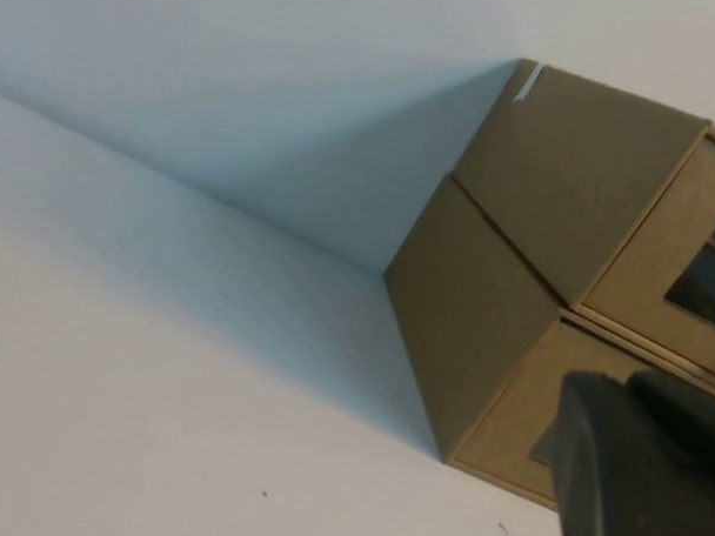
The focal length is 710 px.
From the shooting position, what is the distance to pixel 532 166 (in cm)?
53.2

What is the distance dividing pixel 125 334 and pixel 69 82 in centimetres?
30.8

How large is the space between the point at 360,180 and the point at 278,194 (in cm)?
7.9

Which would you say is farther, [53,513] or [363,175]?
[363,175]

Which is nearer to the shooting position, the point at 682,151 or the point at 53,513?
the point at 53,513

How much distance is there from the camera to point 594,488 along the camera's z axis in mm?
87

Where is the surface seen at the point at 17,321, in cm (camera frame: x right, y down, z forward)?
(-17.3, 2.7, 36.2)

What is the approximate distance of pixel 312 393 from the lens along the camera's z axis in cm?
45.3

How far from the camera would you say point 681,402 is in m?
0.104

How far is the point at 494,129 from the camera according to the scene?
626 millimetres

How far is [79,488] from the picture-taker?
289mm

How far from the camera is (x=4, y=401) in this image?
30.9 centimetres

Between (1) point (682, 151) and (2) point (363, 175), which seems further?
(2) point (363, 175)

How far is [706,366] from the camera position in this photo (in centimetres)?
43.4

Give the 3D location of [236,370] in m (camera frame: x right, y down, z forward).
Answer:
(-0.073, 0.063, 0.430)

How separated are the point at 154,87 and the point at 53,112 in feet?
0.303

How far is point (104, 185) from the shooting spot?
57.2cm

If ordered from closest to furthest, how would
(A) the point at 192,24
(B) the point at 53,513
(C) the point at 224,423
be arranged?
(B) the point at 53,513, (C) the point at 224,423, (A) the point at 192,24

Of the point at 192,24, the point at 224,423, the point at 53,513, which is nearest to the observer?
the point at 53,513

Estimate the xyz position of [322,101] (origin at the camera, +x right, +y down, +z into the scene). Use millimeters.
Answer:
(-31, -148, 633)

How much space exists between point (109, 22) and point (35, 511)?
17.58 inches

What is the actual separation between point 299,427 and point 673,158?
0.254m

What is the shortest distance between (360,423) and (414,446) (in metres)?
0.041
